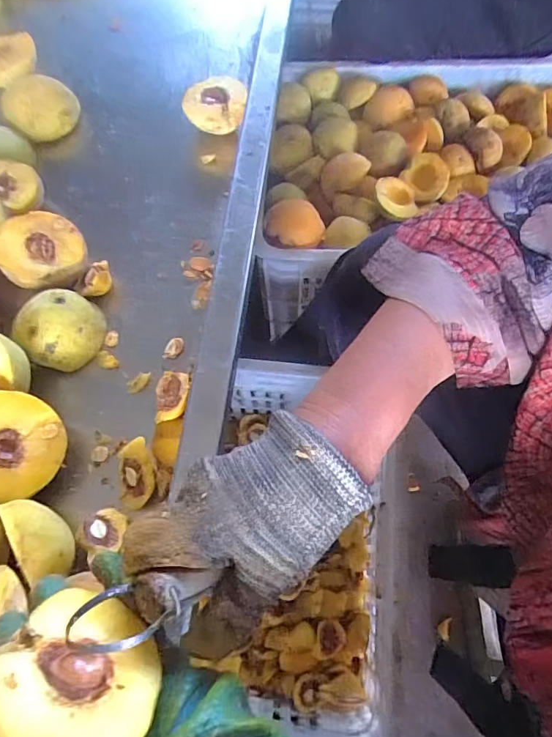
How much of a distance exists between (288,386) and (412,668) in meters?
0.419

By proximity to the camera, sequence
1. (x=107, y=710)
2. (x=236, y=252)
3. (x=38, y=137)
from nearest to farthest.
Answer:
(x=107, y=710) → (x=236, y=252) → (x=38, y=137)

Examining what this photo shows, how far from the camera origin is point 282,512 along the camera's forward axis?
0.199 metres

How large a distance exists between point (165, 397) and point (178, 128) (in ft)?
1.000

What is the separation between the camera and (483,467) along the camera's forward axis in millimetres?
412

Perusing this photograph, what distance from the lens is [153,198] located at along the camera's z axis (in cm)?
44.7

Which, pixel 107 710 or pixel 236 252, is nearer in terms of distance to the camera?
pixel 107 710

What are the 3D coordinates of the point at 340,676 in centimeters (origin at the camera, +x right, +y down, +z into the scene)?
(6.6, 31.4, 47.1)

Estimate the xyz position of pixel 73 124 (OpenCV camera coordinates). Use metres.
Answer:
(-0.207, -0.249, 0.472)

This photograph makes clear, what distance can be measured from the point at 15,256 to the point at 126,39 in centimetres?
33.3

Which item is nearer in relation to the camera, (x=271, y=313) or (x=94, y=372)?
(x=94, y=372)

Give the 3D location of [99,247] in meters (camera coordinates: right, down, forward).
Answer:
(-0.161, -0.110, 0.421)

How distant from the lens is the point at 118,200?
1.464 feet

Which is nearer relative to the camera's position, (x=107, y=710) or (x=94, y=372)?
(x=107, y=710)

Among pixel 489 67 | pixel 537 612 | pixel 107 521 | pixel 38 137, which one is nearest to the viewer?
pixel 537 612

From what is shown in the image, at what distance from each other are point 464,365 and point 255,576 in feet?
0.534

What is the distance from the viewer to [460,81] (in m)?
0.704

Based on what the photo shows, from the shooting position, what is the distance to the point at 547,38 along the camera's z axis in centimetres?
68.1

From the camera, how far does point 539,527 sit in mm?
283

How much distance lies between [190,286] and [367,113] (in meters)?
0.459

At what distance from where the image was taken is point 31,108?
453 mm

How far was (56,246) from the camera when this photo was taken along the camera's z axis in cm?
38.4

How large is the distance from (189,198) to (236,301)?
6.33 inches
